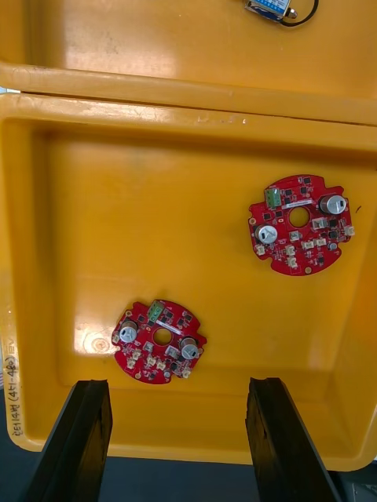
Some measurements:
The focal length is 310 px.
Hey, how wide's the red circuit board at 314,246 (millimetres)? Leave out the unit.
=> 91
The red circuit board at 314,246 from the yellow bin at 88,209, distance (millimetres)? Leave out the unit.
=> 208
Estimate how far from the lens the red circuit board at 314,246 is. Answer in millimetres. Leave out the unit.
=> 279
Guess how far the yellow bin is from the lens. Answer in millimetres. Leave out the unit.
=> 281
